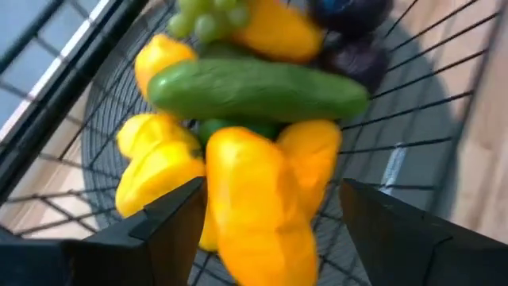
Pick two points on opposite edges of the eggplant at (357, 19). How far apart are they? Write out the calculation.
Actual size ≈ 5.1 cm
Edge pixels: (313, 19), (385, 19)
Apparent size = 385 - 313 = 72 px
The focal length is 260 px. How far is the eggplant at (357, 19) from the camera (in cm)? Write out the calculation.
Depth = focal length * actual size / apparent size = 260 * 5.1 / 72 = 18.4 cm
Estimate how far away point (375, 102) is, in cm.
26.6
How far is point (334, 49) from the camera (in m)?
0.218
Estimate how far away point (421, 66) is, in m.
0.279
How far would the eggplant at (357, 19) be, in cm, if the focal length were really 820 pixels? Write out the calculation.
Depth = focal length * actual size / apparent size = 820 * 5.1 / 72 = 58.1 cm
